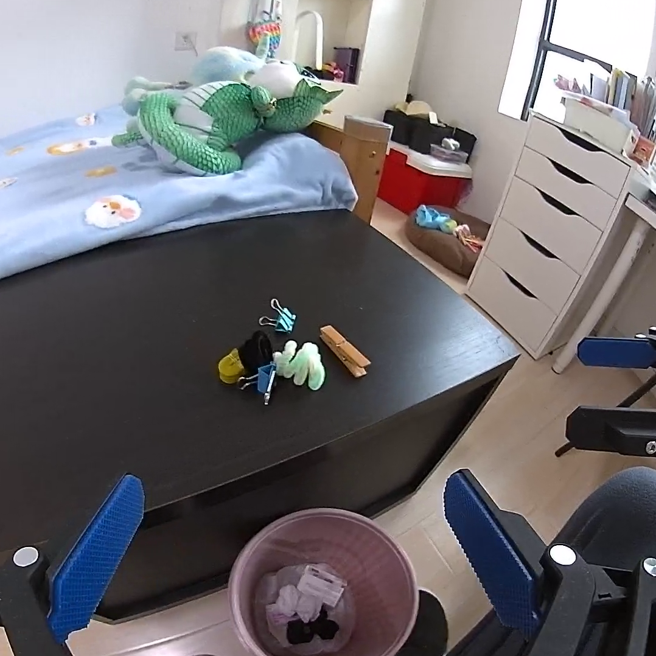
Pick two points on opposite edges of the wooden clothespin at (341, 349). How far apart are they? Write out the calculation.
True size: about 6.2 cm
Endpoints: (320, 328), (366, 374)
Size in the image = sqrt((366 - 320)^2 + (374 - 328)^2) = 65 px
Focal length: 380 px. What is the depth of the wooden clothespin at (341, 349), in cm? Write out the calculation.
Depth = focal length * true size / size in the image = 380 * 6.2 / 65 = 36.2 cm
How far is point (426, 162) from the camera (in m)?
1.367
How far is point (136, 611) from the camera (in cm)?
44.8
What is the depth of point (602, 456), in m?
0.764
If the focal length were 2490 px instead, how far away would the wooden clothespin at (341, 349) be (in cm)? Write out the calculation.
Depth = focal length * true size / size in the image = 2490 * 6.2 / 65 = 237.5 cm
